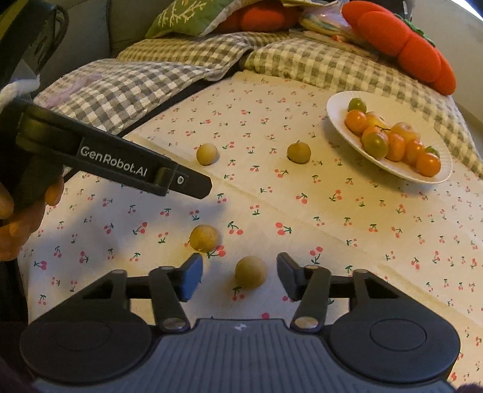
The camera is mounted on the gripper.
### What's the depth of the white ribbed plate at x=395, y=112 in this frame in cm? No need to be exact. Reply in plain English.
Its depth is about 29 cm.

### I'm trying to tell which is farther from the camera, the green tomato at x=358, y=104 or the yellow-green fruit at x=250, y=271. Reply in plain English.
The more distant is the green tomato.

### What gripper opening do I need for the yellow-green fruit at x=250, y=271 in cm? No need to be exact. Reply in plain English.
Looks like 3 cm.

